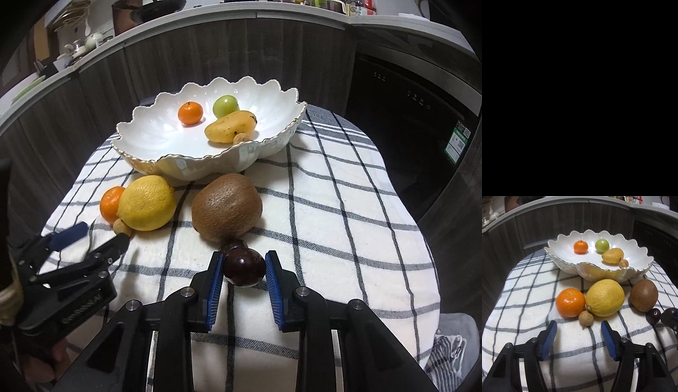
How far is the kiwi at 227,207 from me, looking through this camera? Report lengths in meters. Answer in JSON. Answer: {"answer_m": 0.14}
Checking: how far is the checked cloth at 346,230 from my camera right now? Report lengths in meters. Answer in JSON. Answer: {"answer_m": 0.17}
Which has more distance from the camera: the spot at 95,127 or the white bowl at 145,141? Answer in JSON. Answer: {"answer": "spot at 95,127"}
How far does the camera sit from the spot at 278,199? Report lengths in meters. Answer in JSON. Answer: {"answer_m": 0.20}
